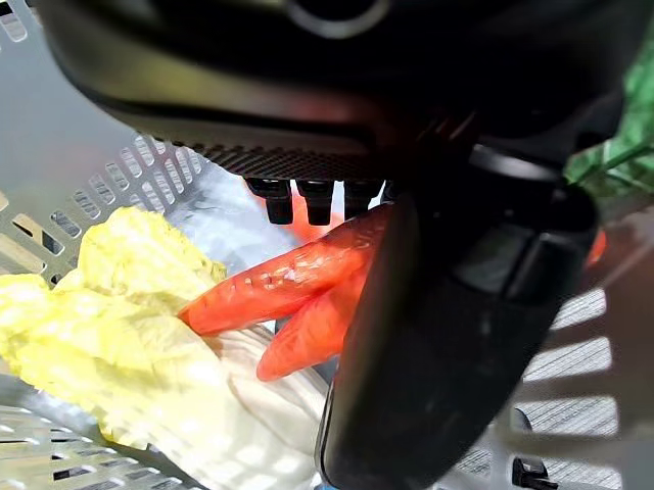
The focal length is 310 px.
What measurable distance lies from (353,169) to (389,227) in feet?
0.062

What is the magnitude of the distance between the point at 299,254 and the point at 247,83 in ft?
0.216

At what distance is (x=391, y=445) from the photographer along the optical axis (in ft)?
0.260

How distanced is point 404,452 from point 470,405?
0.025 m

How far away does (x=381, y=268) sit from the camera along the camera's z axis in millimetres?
69

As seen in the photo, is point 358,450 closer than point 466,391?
No

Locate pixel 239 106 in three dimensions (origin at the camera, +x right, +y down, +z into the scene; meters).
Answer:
(-0.016, -0.024, 0.050)

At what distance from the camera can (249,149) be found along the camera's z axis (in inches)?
2.65

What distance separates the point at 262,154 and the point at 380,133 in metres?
0.030

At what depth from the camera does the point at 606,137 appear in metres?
0.052

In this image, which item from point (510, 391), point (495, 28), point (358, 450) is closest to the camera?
point (495, 28)

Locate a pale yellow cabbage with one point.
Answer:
[124, 338]

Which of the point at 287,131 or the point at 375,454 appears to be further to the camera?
the point at 375,454

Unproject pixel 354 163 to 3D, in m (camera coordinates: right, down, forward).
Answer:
(0.003, -0.020, 0.070)

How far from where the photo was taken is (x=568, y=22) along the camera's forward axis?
0.118 feet

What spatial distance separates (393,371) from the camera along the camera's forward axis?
0.226 feet

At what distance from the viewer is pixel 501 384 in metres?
0.064

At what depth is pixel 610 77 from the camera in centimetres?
4.2
